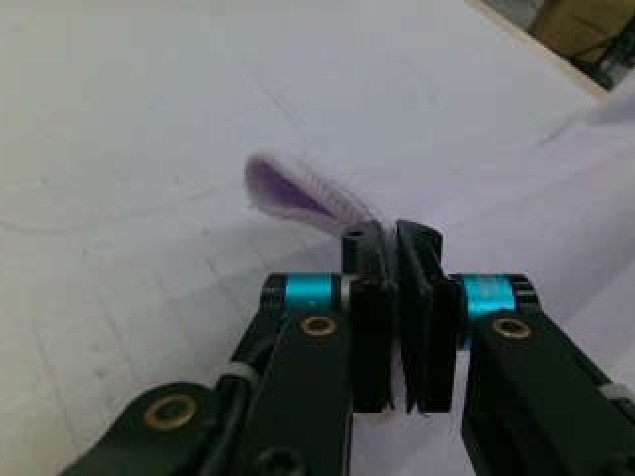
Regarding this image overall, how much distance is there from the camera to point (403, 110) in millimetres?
284

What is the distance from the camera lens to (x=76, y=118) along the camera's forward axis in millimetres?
203

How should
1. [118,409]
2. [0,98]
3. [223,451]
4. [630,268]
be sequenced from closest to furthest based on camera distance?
[223,451]
[118,409]
[0,98]
[630,268]

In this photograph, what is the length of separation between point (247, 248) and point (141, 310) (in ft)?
0.153

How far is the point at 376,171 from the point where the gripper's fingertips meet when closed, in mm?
129

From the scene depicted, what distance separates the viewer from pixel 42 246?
15.8cm

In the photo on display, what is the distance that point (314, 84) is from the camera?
0.899 feet

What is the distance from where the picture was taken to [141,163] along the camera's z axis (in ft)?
0.639

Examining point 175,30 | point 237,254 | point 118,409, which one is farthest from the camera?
point 175,30

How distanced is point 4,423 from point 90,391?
2.1cm

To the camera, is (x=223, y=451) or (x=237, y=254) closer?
(x=223, y=451)

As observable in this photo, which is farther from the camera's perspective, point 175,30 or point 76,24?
point 175,30

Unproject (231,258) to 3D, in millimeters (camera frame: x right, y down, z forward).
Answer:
(-34, 8, 175)

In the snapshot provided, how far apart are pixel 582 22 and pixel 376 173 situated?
271.7 centimetres

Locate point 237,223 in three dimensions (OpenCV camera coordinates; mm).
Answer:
(-34, -6, 187)

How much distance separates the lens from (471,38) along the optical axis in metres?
0.404

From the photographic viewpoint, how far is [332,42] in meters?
0.318

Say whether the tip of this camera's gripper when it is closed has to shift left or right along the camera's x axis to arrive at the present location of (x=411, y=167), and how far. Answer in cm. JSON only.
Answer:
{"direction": "right", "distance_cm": 3.7}

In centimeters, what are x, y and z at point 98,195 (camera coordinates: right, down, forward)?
(-8.8, -1.7, 17.8)

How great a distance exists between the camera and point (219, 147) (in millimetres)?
214

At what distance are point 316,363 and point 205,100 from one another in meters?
0.205

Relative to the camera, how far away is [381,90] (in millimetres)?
292

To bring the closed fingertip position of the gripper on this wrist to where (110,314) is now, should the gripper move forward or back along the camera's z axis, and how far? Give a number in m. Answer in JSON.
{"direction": "forward", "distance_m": 0.036}

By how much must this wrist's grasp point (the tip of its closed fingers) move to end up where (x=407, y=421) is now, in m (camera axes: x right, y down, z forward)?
(0.015, 0.057, 0.037)

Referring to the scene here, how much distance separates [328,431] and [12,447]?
11.2 centimetres

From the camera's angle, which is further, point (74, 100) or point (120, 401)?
point (74, 100)

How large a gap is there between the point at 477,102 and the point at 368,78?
0.298 ft
